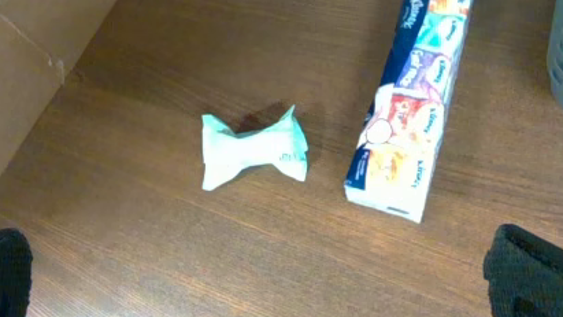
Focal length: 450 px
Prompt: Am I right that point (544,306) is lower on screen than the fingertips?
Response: Yes.

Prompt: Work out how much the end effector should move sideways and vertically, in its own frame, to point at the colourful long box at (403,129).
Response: Shift 12.5 cm to the right and 14.4 cm down.

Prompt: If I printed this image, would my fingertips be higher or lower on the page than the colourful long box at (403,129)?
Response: The fingertips are lower in the image.

